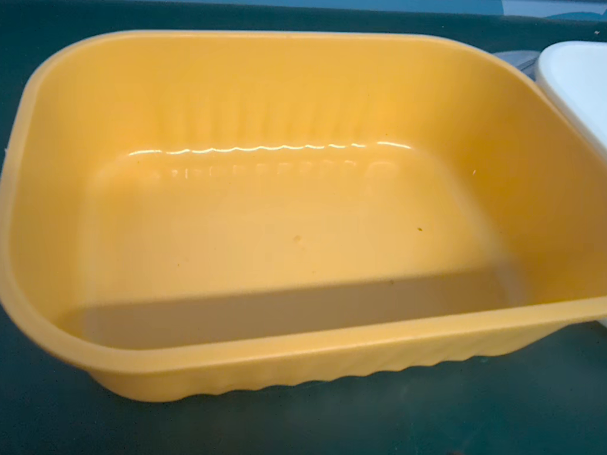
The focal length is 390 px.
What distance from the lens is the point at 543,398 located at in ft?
0.633

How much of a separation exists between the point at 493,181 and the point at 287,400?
0.161m

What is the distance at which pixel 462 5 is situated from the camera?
439 millimetres

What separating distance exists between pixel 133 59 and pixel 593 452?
0.861 feet

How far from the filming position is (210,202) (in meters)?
0.210

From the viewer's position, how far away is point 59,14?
0.297 m

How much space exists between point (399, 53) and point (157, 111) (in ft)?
0.456

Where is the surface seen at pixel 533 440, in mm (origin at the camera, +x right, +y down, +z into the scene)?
(93, 83, 180)

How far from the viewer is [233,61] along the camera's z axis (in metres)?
0.208

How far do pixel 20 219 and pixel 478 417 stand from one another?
192mm

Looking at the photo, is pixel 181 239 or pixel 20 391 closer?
pixel 20 391

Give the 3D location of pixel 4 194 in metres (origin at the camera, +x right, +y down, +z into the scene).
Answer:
(-0.095, -0.010, 0.111)

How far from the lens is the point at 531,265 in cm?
21.6

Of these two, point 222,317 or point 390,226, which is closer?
point 222,317

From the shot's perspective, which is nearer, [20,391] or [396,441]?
[20,391]

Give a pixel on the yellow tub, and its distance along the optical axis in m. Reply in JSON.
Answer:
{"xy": [292, 341], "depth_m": 0.108}

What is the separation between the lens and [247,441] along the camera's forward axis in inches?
5.88

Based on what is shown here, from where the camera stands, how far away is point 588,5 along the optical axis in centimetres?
48.0
